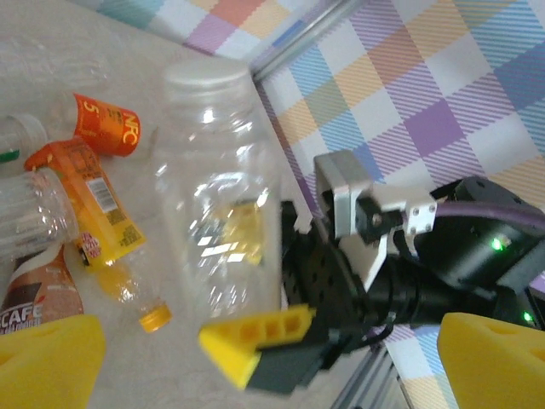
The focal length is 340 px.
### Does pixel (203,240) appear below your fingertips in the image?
No

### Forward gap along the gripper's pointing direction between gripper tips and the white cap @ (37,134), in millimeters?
242 mm

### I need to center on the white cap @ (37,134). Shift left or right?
Left

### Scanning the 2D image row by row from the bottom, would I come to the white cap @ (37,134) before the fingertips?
No

